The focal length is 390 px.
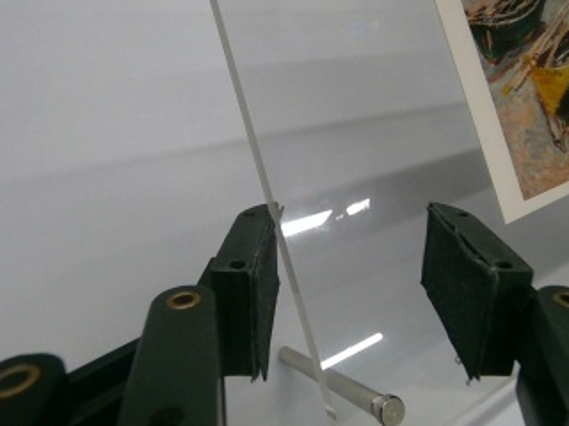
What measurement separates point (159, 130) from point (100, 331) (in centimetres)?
12.6

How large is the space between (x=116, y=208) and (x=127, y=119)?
70 mm

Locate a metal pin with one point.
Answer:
(338, 393)

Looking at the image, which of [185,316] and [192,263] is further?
[192,263]

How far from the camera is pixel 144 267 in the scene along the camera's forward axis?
6.99 inches

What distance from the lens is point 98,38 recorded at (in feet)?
0.955

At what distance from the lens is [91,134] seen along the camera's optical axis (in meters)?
0.227

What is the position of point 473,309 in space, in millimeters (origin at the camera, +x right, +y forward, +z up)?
(38, 75, -20)

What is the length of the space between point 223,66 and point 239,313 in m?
0.257

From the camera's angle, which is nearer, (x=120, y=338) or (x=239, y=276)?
(x=239, y=276)

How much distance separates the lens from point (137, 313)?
6.42 inches

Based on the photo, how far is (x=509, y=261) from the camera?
0.231 ft

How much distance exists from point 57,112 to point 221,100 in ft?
0.318

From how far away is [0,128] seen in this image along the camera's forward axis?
0.716 ft

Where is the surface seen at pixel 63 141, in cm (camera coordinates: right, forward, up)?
(-12.1, 21.9, 3.9)

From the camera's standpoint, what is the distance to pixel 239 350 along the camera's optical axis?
0.078m

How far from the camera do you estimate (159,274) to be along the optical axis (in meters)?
0.176

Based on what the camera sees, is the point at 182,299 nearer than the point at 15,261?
Yes
